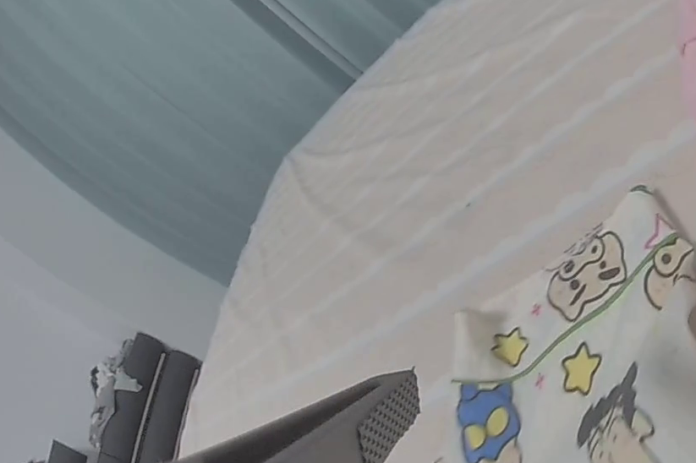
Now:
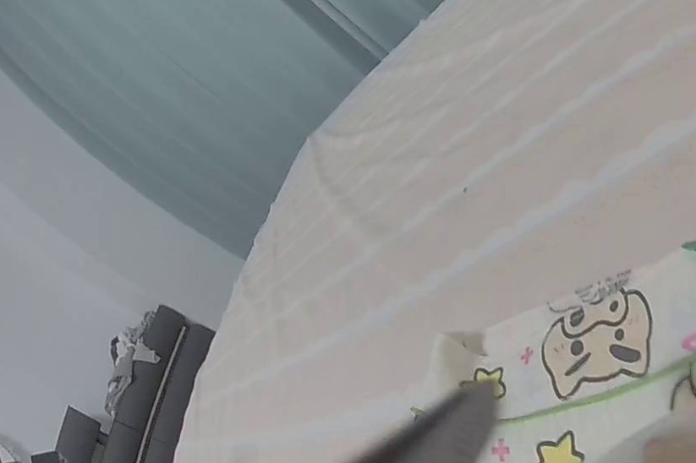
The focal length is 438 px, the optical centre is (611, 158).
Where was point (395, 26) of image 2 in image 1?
[368, 45]
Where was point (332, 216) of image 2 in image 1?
[328, 234]
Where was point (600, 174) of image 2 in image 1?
[593, 187]
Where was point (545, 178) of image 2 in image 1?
[545, 192]
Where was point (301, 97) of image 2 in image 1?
[275, 117]
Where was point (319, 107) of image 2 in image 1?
[293, 127]
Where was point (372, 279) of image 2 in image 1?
[383, 289]
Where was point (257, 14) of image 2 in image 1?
[230, 35]
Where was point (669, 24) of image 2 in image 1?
[644, 55]
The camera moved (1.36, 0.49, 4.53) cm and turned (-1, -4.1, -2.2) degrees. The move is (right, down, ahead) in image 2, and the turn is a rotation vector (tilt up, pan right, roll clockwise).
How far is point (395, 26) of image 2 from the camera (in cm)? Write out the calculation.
In image 1: (368, 45)
Lens distortion: too large to triangulate
Depth: about 126.8 cm
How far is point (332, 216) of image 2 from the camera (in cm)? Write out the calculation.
In image 1: (328, 234)
Lens distortion: too large to triangulate
Depth: about 49.9 cm
